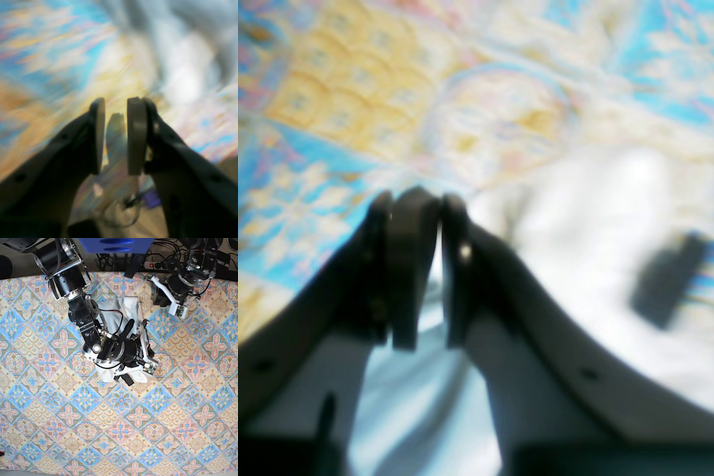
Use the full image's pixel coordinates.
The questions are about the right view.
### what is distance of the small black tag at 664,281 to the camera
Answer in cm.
21.6 cm

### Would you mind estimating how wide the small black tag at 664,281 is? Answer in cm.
2.8 cm

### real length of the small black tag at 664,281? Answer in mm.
60 mm

